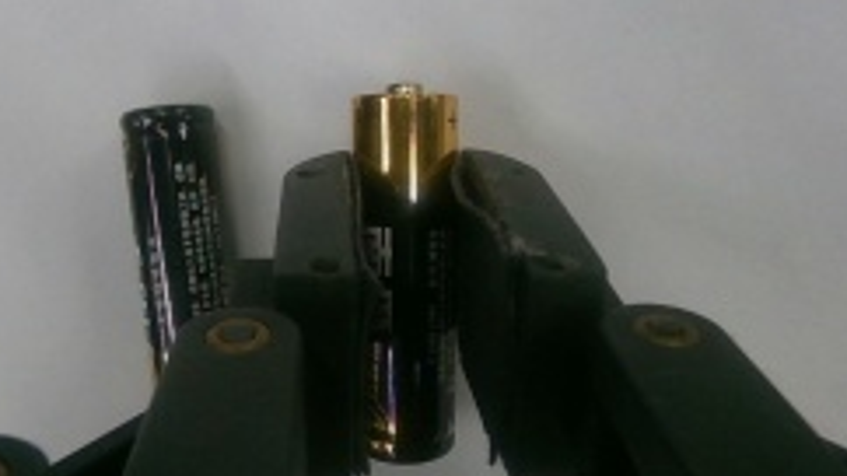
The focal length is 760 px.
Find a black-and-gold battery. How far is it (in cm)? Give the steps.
Pixel: (404, 120)
Edges: (406, 85), (406, 460)
Size in the image = 460 - 85 = 375 px
True size ≈ 4.9 cm
Distance = focal length · true size / size in the image = 760 · 4.9 / 375 = 9.9 cm
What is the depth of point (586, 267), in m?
0.076
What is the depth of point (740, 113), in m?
0.107
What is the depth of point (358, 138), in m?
0.101
